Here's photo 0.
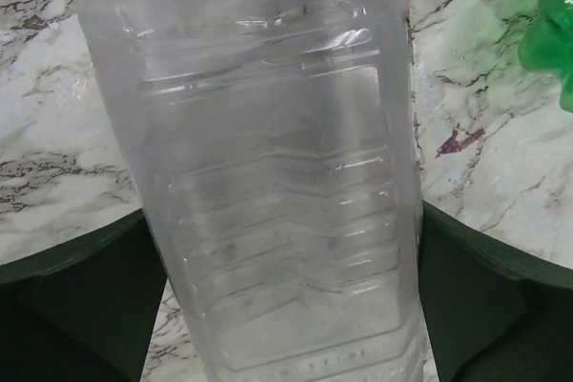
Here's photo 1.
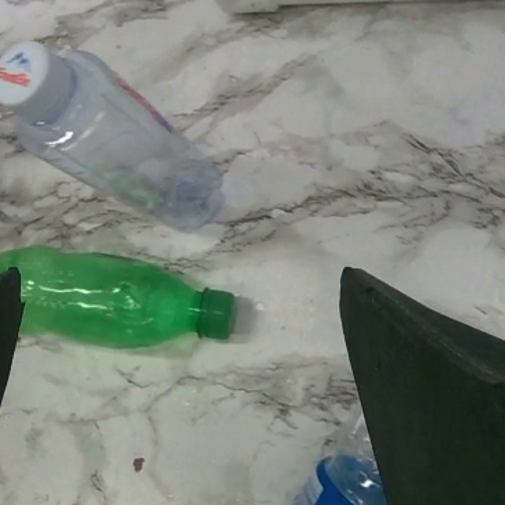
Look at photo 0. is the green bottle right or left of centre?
right
